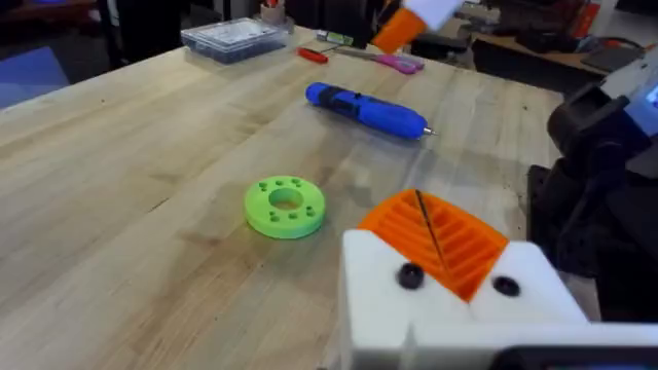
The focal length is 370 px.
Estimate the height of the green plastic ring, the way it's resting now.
~2.0 centimeters

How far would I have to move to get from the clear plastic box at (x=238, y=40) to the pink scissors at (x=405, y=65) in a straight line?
~36.5 centimeters

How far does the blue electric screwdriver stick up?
~4.2 centimeters

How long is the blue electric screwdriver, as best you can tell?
~21.8 centimeters

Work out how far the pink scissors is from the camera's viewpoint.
~83.6 centimeters

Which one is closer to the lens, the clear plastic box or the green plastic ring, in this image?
the green plastic ring

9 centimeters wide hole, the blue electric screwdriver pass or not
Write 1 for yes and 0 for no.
1

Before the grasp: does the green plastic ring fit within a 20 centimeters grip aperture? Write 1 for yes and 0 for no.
1

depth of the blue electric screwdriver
~56.2 centimeters

